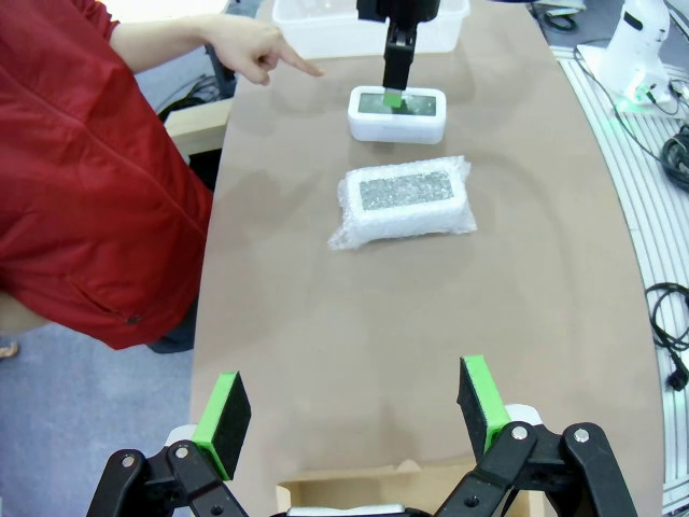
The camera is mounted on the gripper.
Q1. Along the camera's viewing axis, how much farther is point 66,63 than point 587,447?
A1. 26 centimetres

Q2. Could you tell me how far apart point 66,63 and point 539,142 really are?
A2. 67 centimetres

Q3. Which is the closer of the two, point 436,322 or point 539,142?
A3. Point 436,322

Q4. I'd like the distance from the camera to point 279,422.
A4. 42 centimetres

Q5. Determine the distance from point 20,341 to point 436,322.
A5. 218 centimetres

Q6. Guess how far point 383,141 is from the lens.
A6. 55 centimetres

